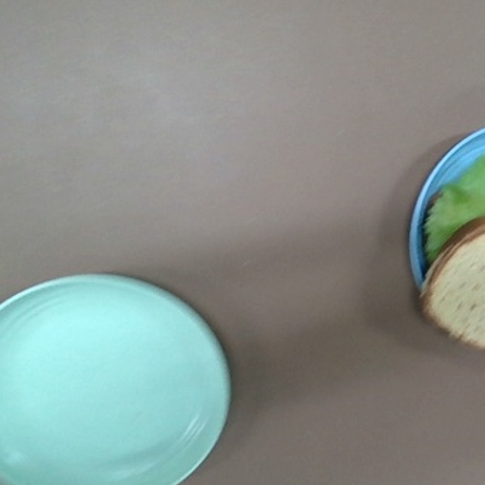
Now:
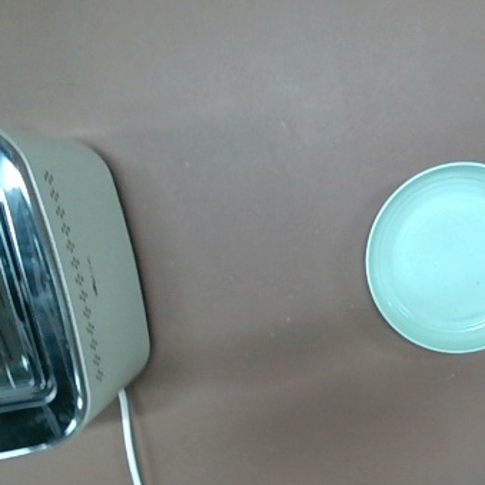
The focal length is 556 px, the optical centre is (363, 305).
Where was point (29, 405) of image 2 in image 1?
out of view
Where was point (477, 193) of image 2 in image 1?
[125, 309]
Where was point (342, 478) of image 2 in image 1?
out of view
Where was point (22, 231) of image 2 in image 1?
out of view
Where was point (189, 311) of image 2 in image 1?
out of view
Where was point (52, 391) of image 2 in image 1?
out of view
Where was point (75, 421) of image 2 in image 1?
out of view
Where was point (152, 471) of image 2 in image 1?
out of view
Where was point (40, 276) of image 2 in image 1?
out of view
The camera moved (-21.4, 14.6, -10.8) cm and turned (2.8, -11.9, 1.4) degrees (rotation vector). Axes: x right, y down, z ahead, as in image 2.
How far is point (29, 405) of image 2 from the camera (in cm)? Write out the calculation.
Same point in image 1: out of view, so can't triangulate
Depth by eye: about 41.3 cm
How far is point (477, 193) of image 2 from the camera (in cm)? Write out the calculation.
Same point in image 1: (125, 309)
Lens distortion: small
With the camera's turn undone = (125, 309) rotated by (-2.8, 11.9, -1.4) degrees = (252, 339)
Parallax in x = 252 - 477 = -225 px
Pixels from centre = 252 - 363 = -111 px
Depth = (focal length * move right - pixels from centre * move ahead) / parallax = (556 * (-21.4) - (-111) * (-10.8)) / (-225) = (-11898.4 - 1198.8) / (-225) = -13097.2 / (-225) = 58.2 cm
